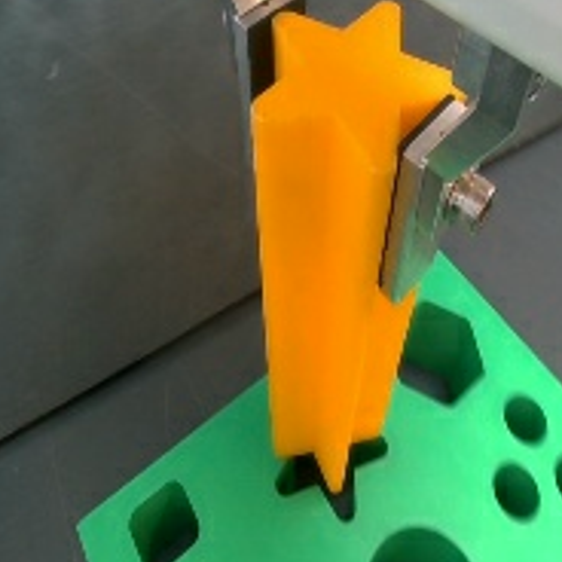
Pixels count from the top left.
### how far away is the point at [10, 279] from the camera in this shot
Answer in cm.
roughly 28.2 centimetres

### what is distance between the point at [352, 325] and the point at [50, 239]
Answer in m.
roughly 0.216 metres

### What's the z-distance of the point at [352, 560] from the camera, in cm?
roughly 20.6 centimetres

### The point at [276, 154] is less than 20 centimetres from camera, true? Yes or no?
yes

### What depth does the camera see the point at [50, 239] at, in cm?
roughly 28.8 centimetres

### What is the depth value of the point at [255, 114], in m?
roughly 0.116 metres

